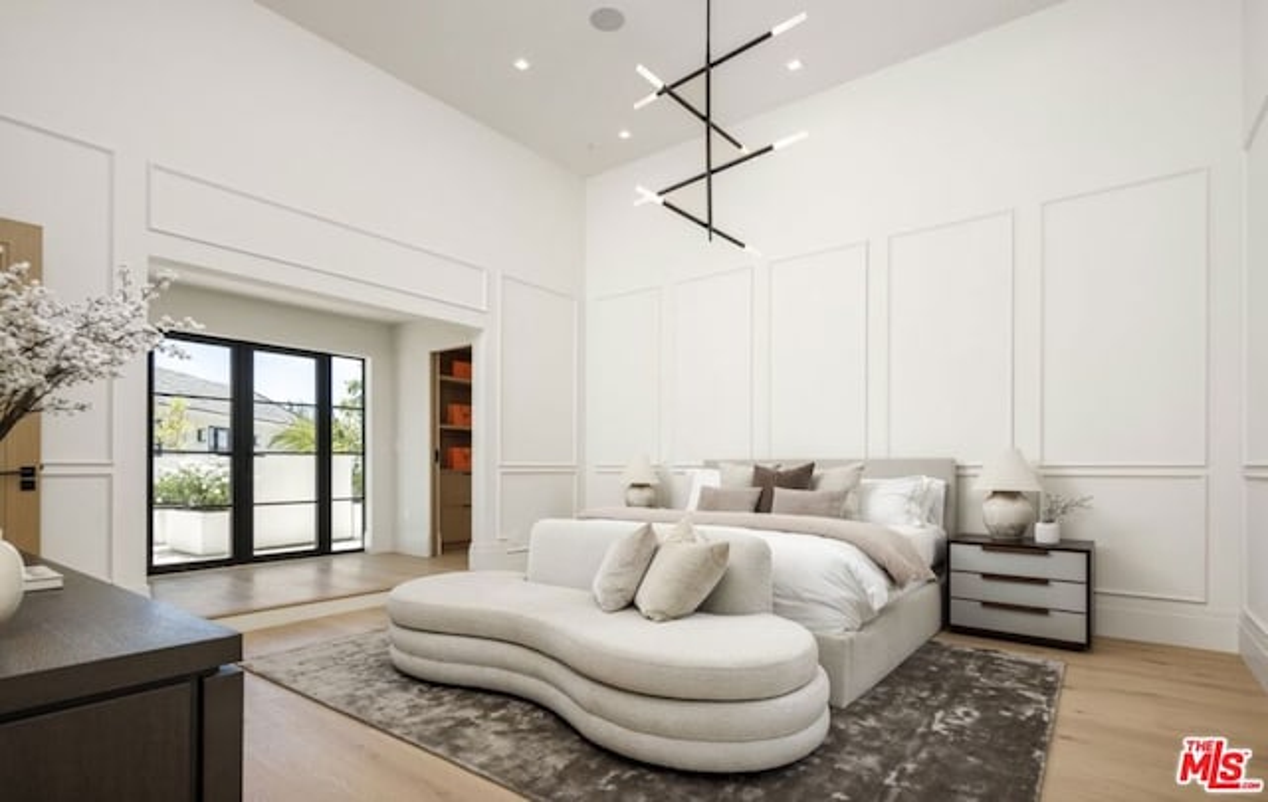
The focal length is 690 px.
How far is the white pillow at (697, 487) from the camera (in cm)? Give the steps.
Opposite edges: (703, 468), (695, 510)
Physical span ≈ 32.4 cm
Apparent span = √((703 - 695)² + (510 - 468)²) = 43 px
Depth = focal length · physical span / apparent span = 690 · 32.4 / 43 = 519.9 cm
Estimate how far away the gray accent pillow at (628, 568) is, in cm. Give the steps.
Opposite edges: (644, 523), (604, 611)
Physical span ≈ 39.5 cm
Apparent span = √((644 - 604)² + (611 - 523)²) = 97 px
Depth = focal length · physical span / apparent span = 690 · 39.5 / 97 = 281.0 cm
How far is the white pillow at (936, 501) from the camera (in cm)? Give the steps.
Opposite edges: (936, 477), (936, 525)
Physical span ≈ 30.3 cm
Apparent span = 525 - 477 = 48 px
Depth = focal length · physical span / apparent span = 690 · 30.3 / 48 = 435.6 cm
